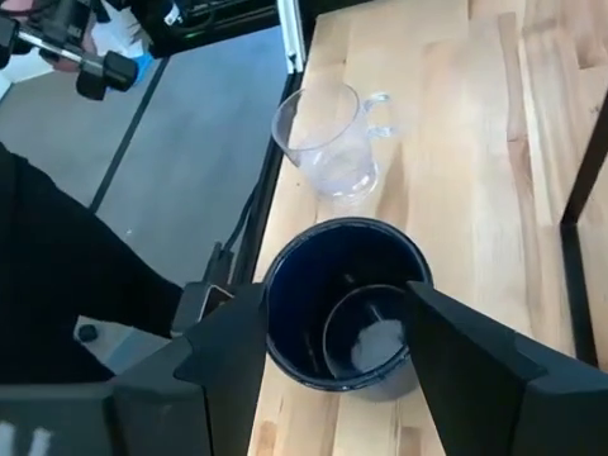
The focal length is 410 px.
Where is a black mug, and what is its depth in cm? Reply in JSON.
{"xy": [342, 270], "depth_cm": 29.0}
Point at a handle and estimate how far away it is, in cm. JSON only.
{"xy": [390, 133], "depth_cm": 38.9}
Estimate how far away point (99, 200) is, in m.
1.96
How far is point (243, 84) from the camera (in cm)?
198.5
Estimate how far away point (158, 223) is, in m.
1.73
